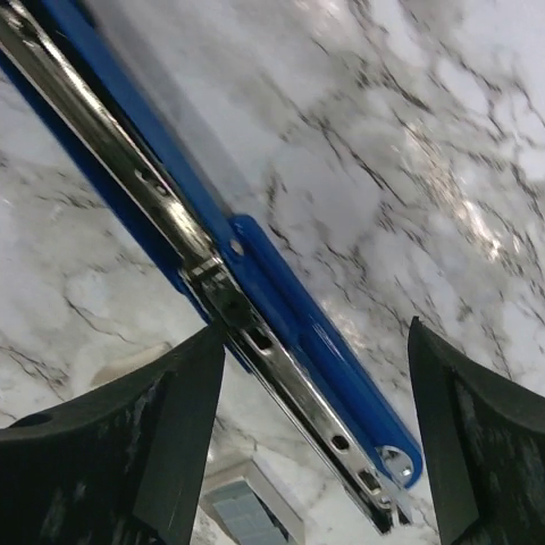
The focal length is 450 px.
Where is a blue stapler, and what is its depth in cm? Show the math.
Location: (215, 254)
Edges: (168, 277), (245, 215)
Size in pixels = sqrt((245 - 168)^2 + (277 - 215)^2) = 99 px
True size ≈ 3.5 cm
Distance = focal length * true size / size in pixels = 450 * 3.5 / 99 = 15.9 cm
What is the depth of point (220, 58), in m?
0.144
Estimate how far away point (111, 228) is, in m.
0.167
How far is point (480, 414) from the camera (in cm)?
7.7
